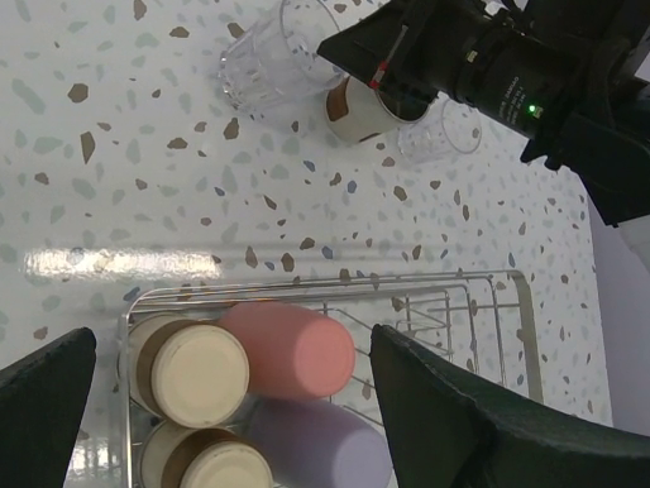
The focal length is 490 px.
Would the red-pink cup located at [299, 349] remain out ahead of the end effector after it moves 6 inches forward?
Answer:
no
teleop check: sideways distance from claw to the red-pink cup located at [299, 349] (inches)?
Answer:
1.3 to the right
